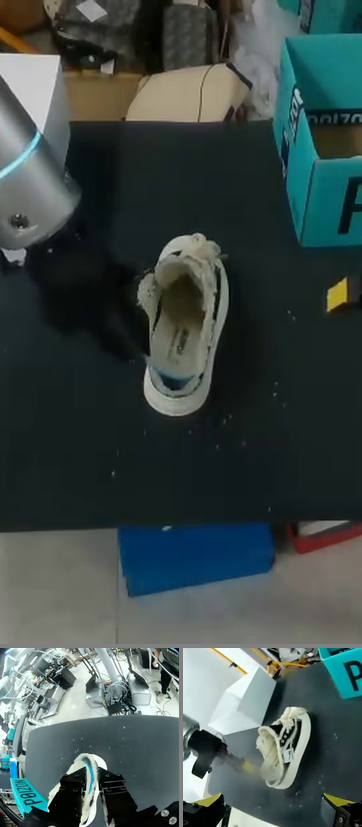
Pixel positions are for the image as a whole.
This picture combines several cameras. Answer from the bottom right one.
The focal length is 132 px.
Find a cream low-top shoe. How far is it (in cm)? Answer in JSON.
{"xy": [286, 743], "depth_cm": 34.3}
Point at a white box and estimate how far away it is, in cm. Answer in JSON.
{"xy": [245, 703], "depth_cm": 52.1}
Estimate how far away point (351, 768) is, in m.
0.268
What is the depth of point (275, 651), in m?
2.114
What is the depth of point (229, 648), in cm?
163.4
